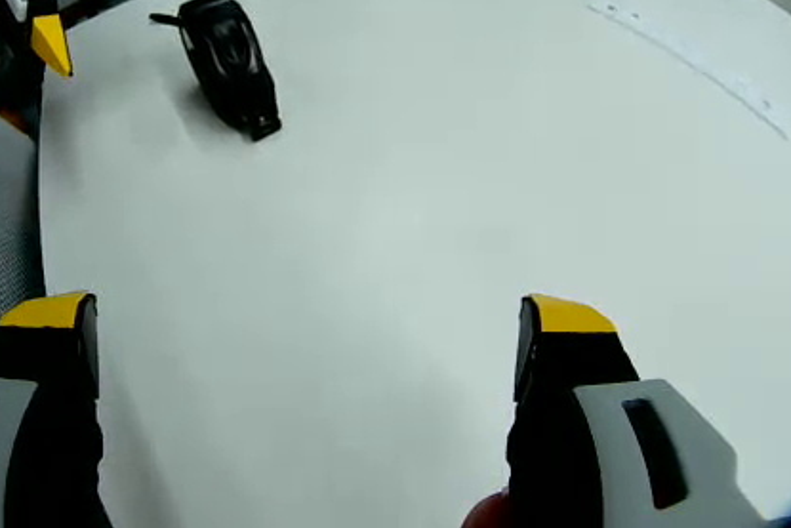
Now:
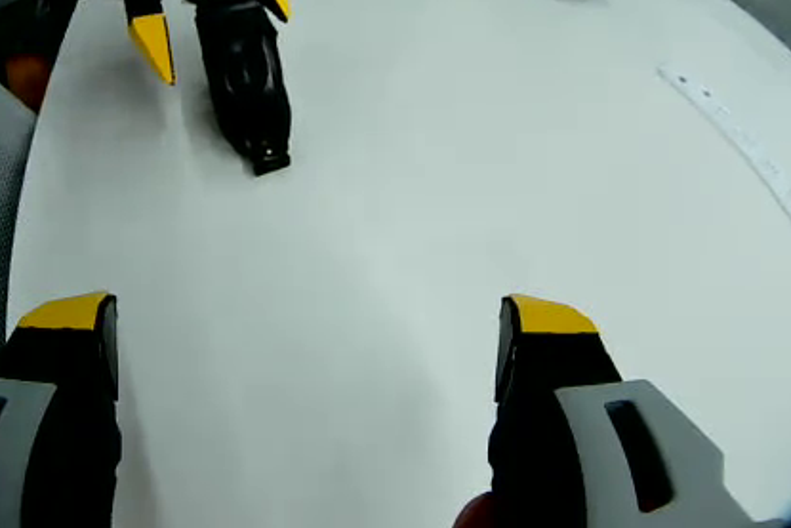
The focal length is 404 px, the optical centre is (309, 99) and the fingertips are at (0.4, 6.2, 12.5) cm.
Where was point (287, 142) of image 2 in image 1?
[276, 109]
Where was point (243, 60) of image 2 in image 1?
[230, 41]
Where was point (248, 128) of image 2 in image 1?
[241, 105]
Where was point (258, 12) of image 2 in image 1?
[231, 4]
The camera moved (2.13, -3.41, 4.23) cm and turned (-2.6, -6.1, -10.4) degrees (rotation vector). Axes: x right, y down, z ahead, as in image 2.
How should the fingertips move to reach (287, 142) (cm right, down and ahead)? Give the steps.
Match in image 1: (276, 109)
Lens distortion: small
With the camera's turn undone = (276, 109) rotated by (2.6, 6.1, 10.4) degrees = (319, 89)
Shift in y = 89 - 142 = -53 px
Pixels from centre = 89 - 99 = -10 px
Depth = (focal length * move down - pixels from centre * move ahead) / shift = (404 * (-3.41) - (-10) * 4.23) / (-53) = (-1377.64 - (-42.3)) / (-53) = -1335.34 / (-53) = 25.2 cm
Right of the camera = (x - centre x) * depth / focal length = (287 - 309) * 25.2 / 404 = -1.4 cm
Down from the camera = (y - centre y) * depth / focal length = (142 - 99) * 25.2 / 404 = 2.7 cm
From the fingertips = (right, down, depth) - fingertips = (-1.4, 2.7, 25.2) - (0.4, 6.2, 12.5) = (-1.8, -3.5, 12.7) cm
Between the fingers? no
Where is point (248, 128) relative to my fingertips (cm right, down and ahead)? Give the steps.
Match in image 1: (241, 105)
Lens distortion: small
With the camera's turn undone = (241, 105) rotated by (2.6, 6.1, 10.4) degrees = (286, 78)
Shift in y = 78 - 128 = -50 px
Pixels from centre = 78 - 99 = -21 px
Depth = (focal length * move down - pixels from centre * move ahead) / shift = (404 * (-3.41) - (-21) * 4.23) / (-50) = (-1377.64 - (-88.83)) / (-50) = -1288.81 / (-50) = 25.8 cm
Right of the camera = (x - centre x) * depth / focal length = (248 - 309) * 25.8 / 404 = -3.9 cm
Down from the camera = (y - centre y) * depth / focal length = (128 - 99) * 25.8 / 404 = 1.9 cm
From the fingertips = (right, down, depth) - fingertips = (-3.9, 1.9, 25.8) - (0.4, 6.2, 12.5) = (-4.3, -4.3, 13.3) cm
Between the fingers? no
